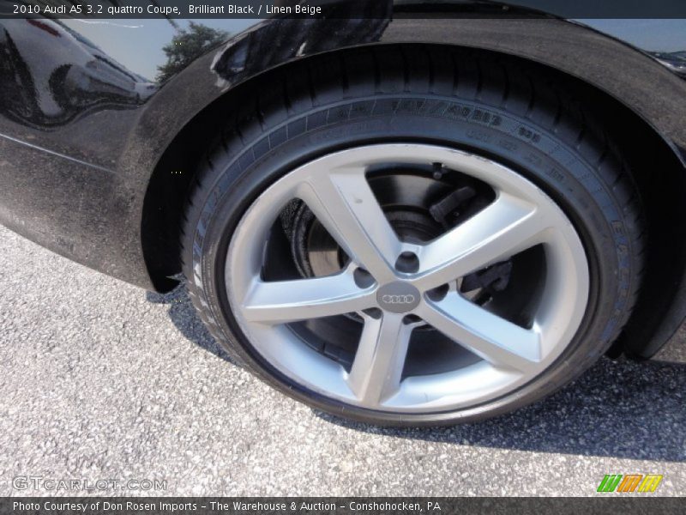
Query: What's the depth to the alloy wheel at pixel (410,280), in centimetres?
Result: 106.2
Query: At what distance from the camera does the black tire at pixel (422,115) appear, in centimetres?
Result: 96.3
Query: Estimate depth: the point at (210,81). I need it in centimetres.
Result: 97.0
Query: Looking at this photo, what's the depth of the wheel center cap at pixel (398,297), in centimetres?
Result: 107.9
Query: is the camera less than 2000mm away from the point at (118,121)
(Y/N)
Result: Y
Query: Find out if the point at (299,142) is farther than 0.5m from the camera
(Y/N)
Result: Y
